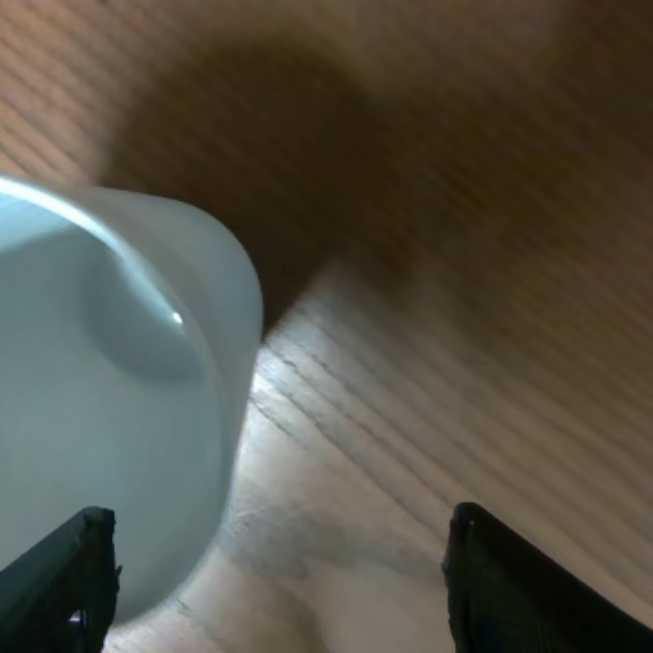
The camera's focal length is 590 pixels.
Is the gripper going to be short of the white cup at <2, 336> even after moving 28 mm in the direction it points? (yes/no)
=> Yes
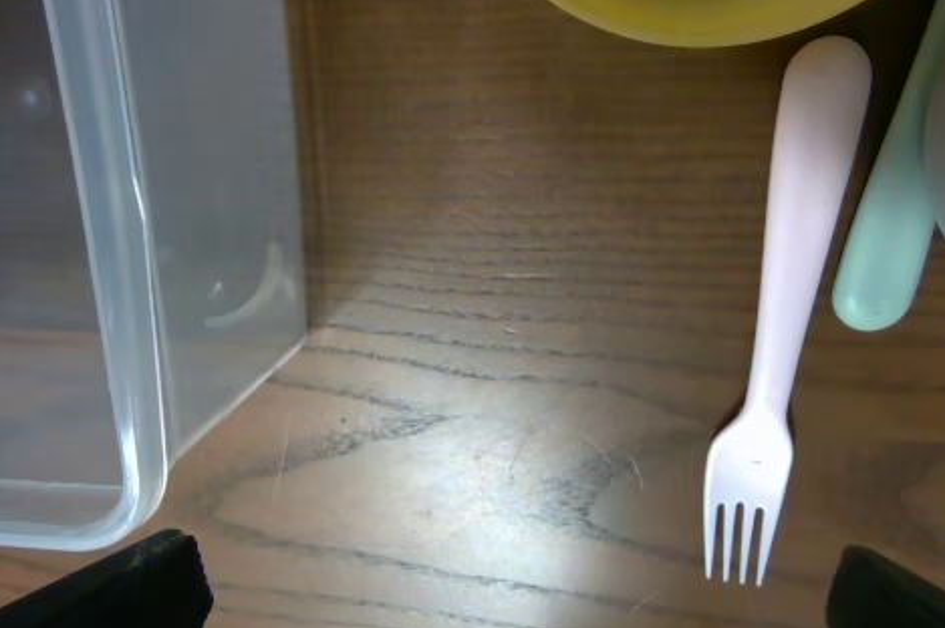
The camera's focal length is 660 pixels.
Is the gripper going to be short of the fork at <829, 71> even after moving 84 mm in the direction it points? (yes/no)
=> Yes
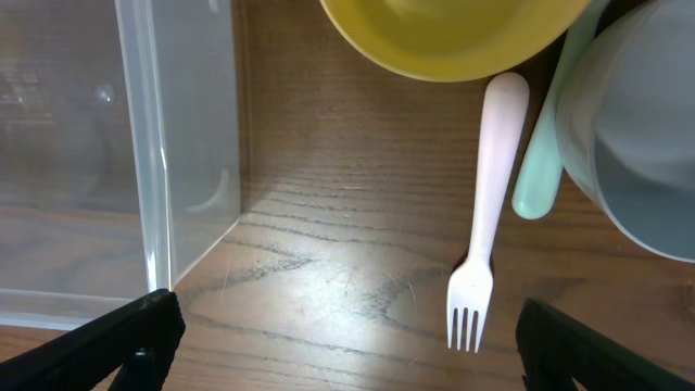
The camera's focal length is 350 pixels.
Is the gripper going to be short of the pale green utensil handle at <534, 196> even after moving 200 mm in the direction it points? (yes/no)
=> No
